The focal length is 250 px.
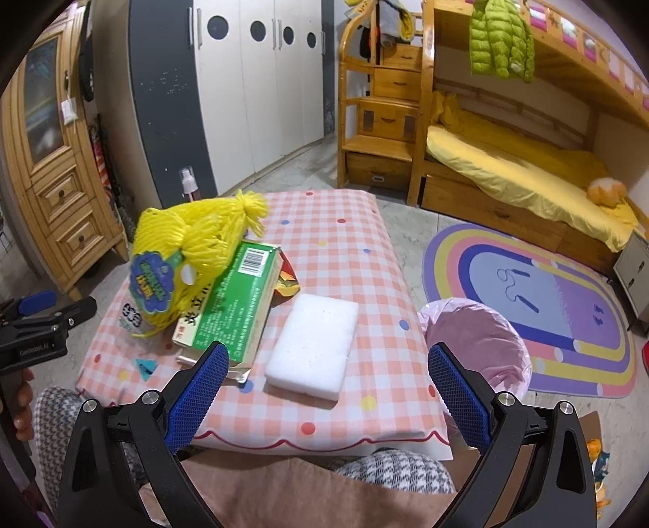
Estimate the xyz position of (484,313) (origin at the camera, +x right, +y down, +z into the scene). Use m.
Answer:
(0.340, 0.082, 0.461)

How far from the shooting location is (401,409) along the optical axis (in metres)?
0.199

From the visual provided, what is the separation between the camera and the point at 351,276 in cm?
32.5

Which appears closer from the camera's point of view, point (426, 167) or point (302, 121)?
point (426, 167)

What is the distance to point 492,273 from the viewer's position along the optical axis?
926mm

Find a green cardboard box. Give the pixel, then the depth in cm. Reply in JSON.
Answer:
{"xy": [231, 309], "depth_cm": 23.5}

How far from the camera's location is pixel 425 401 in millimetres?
209

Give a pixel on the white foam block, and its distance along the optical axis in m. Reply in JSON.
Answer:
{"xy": [314, 345], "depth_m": 0.220}

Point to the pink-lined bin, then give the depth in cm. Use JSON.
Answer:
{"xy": [478, 336], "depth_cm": 49.2}

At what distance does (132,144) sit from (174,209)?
3.481 ft

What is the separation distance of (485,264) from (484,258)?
0.155ft

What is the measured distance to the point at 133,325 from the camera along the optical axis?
229mm

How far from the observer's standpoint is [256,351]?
24.1 centimetres

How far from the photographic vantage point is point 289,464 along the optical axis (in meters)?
0.189

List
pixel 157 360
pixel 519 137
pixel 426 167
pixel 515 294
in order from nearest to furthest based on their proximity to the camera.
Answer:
pixel 157 360 → pixel 515 294 → pixel 426 167 → pixel 519 137

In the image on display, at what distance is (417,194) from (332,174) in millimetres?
680

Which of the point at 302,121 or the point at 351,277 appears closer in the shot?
the point at 351,277

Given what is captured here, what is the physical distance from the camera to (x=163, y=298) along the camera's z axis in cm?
20.6

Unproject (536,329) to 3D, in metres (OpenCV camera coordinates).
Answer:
(0.809, 0.207, 0.701)

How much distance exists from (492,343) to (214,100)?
62.53 inches
